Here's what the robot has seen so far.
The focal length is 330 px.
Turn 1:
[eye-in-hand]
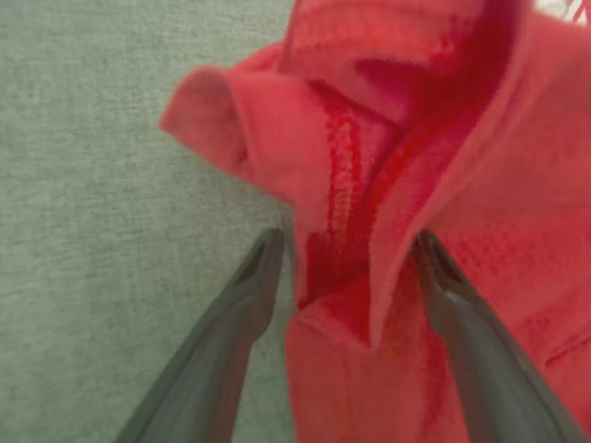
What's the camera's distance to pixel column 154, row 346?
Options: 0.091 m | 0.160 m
0.091 m
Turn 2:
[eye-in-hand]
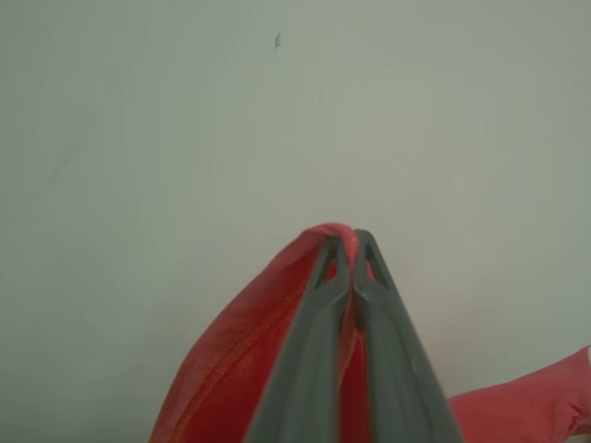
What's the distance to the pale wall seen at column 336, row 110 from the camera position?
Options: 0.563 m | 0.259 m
0.259 m
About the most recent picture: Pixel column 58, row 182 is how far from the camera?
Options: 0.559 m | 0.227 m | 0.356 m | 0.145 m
0.227 m
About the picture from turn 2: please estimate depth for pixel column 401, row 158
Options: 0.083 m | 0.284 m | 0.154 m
0.284 m
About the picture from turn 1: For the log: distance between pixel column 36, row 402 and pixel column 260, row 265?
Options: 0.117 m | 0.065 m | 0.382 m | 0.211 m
0.065 m
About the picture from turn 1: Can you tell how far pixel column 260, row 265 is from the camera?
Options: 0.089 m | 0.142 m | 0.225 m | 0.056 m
0.089 m
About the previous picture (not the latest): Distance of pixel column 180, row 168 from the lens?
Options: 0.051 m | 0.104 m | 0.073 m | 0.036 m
0.104 m
